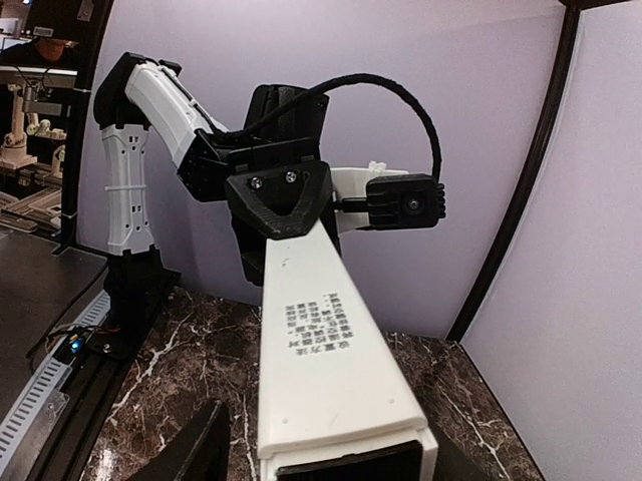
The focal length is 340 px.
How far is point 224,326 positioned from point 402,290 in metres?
0.427

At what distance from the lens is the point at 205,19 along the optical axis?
0.550 m

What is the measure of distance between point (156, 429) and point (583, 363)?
0.694 m

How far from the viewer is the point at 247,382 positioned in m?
0.507

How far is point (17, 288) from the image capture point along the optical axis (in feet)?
1.573

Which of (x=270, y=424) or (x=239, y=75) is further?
(x=239, y=75)

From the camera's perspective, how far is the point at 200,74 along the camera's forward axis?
59.2cm

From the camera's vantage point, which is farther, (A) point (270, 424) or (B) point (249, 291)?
(B) point (249, 291)

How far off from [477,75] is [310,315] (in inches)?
29.84

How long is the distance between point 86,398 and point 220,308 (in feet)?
1.117

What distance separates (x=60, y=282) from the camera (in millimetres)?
549

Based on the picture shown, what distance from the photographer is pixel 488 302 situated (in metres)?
0.788

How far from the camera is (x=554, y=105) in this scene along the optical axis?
0.635 m

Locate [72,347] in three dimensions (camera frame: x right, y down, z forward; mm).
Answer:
(-371, 164, 429)

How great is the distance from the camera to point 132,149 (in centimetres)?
44.7

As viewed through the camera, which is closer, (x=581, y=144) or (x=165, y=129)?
(x=165, y=129)

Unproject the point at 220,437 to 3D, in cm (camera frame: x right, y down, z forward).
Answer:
(-2.5, 5.5, 8.3)

